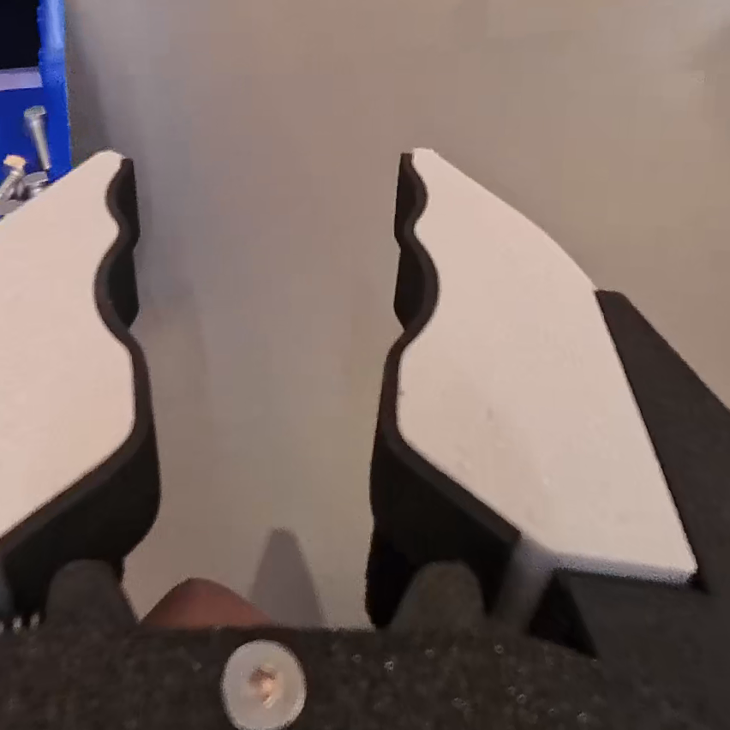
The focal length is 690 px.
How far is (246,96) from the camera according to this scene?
0.28m

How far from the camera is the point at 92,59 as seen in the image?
0.28 meters

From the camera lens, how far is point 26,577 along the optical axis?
67 mm

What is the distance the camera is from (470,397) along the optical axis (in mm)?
81

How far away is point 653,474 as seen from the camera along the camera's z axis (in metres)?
0.08

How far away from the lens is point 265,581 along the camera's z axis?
193mm

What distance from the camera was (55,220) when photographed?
0.317ft

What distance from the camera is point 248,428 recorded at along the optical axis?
0.694 ft

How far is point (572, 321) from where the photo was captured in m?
0.09
